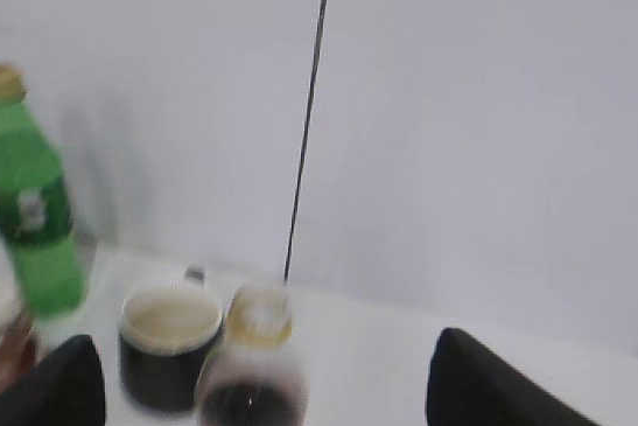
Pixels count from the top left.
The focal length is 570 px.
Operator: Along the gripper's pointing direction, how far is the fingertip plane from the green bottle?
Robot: The along-axis distance from the fingertips to the green bottle works out to 302mm.
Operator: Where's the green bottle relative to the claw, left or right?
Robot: The lateral correction needed for the green bottle is to the left.
